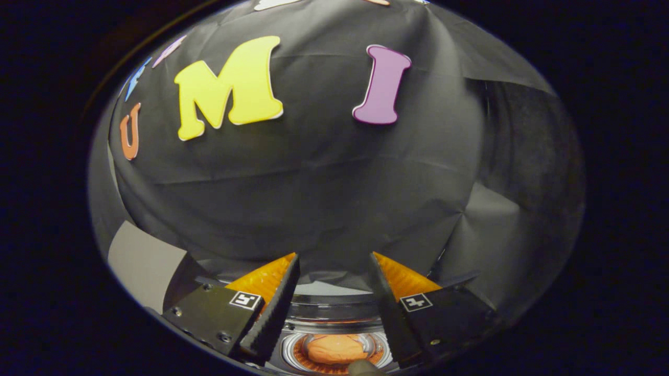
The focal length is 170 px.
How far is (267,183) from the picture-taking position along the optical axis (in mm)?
459

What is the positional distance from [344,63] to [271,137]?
27.5 centimetres

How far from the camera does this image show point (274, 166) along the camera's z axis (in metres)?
0.429

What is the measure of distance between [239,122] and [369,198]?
45.6cm

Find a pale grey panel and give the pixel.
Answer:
[144,264]

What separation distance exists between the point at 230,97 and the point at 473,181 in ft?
2.472

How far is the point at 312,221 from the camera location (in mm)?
575

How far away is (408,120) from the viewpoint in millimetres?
387

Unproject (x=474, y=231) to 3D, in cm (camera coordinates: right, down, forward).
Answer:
(45.9, 16.3, 41.2)

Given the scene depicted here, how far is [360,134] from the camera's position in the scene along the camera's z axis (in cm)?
40.6

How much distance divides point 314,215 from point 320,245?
0.205 m

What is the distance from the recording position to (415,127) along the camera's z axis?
1.287ft

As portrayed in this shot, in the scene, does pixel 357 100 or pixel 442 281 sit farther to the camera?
pixel 442 281

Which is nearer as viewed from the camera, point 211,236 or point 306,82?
point 306,82

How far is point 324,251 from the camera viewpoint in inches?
27.65

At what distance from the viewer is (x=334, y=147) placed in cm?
42.0

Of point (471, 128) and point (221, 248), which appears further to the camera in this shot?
point (221, 248)

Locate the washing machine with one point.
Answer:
(334, 313)

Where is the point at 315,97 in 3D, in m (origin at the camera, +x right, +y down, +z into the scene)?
(-0.055, -0.242, 0.328)
